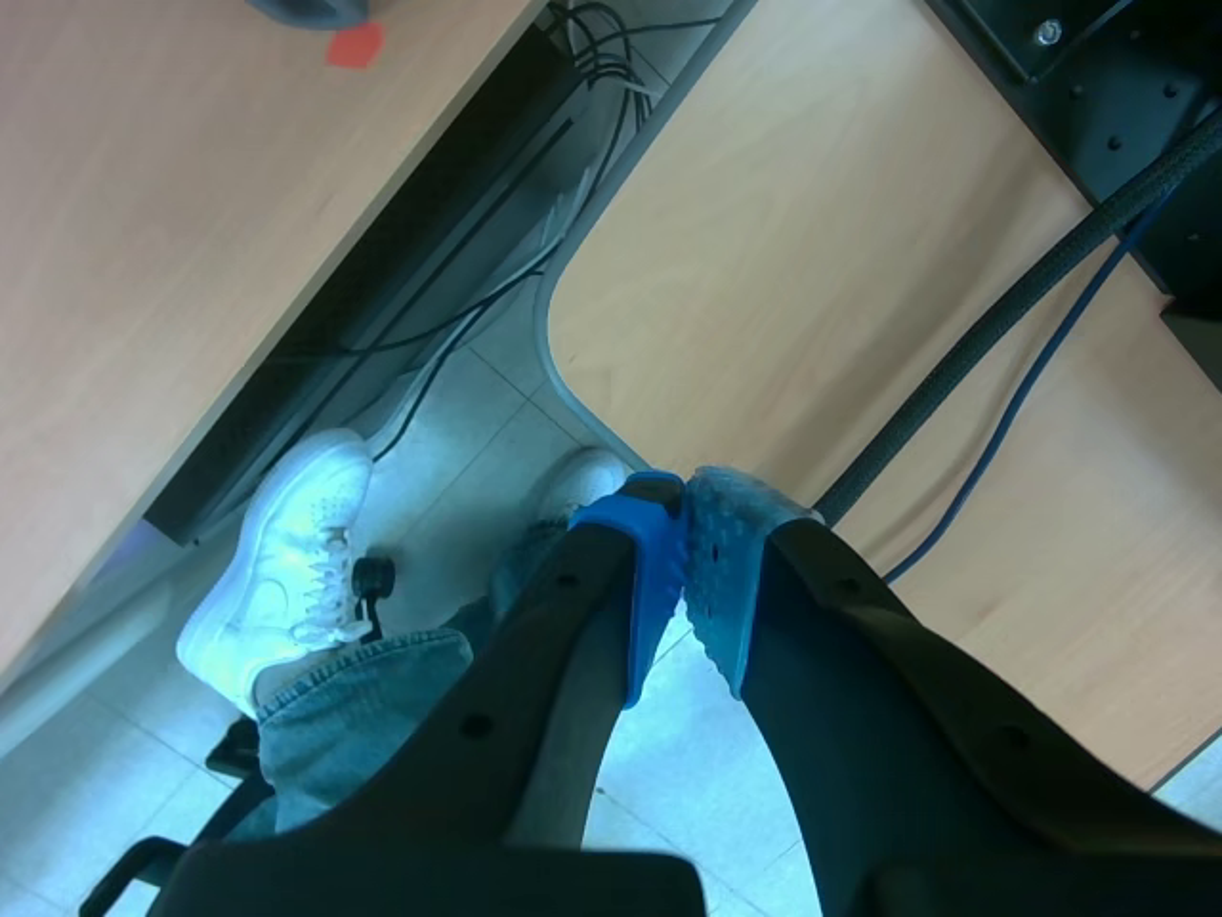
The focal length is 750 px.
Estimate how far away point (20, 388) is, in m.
0.40
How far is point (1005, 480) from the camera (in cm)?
39.7
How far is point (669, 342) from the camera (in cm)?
37.5
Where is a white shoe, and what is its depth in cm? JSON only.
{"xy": [281, 602], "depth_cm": 64.3}
